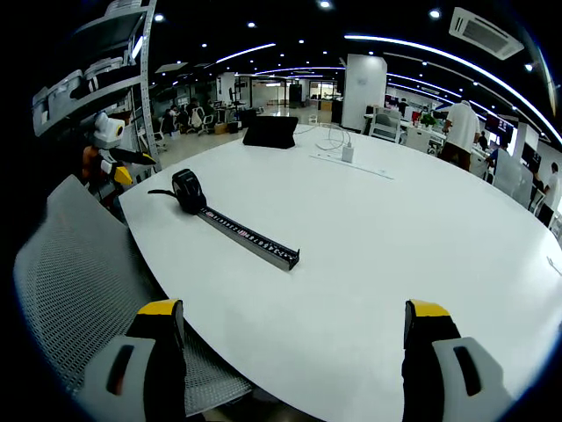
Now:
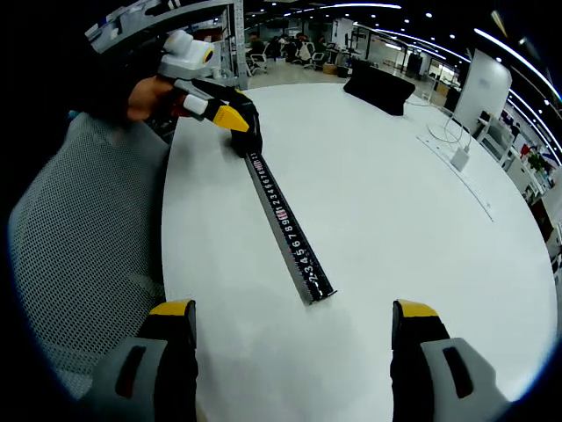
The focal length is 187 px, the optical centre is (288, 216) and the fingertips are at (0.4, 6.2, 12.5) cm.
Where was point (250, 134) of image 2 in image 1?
[195, 196]
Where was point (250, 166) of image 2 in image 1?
[205, 216]
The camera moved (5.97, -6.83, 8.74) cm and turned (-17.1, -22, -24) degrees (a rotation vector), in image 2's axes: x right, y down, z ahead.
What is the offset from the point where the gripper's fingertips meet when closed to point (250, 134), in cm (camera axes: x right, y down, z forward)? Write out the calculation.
In image 1: (195, 196)
Lens distortion: too large to triangulate
Estimated depth ≈ 26.0 cm
Right of the camera ≈ -5.7 cm
Down from the camera ≈ -12.5 cm
From the fingertips = (right, down, depth) - fingertips = (-5.7, -12.5, 26.0) - (0.4, 6.2, 12.5) = (-6.1, -18.7, 13.5) cm
Is that point where the fingertips would close? no
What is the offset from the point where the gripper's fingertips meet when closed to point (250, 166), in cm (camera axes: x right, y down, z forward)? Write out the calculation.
In image 1: (205, 216)
Lens distortion: too large to triangulate
Estimated depth ≈ 26.5 cm
Right of the camera ≈ -5.5 cm
Down from the camera ≈ -7.4 cm
From the fingertips = (right, down, depth) - fingertips = (-5.5, -7.4, 26.5) - (0.4, 6.2, 12.5) = (-5.9, -13.6, 14.0) cm
Is that point where the fingertips would close? no
